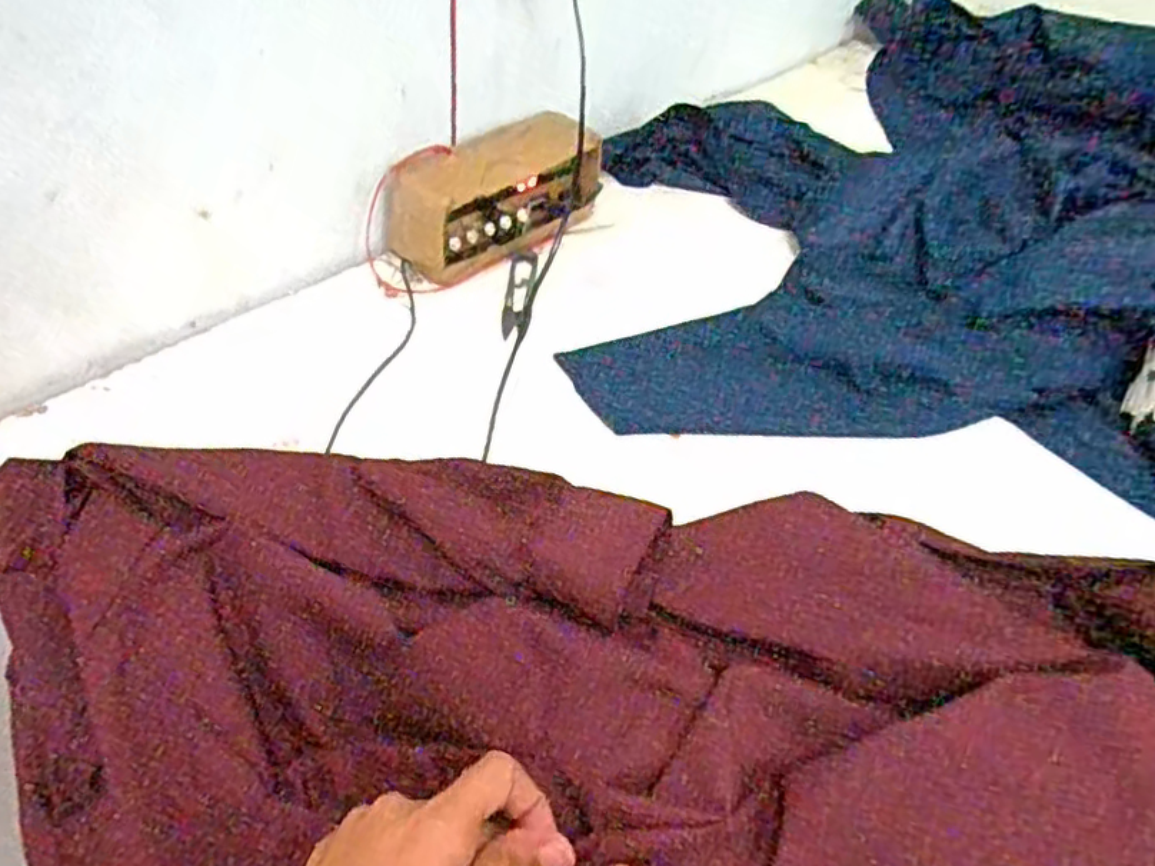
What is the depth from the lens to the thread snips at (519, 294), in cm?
68.8
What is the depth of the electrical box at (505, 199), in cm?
72.0
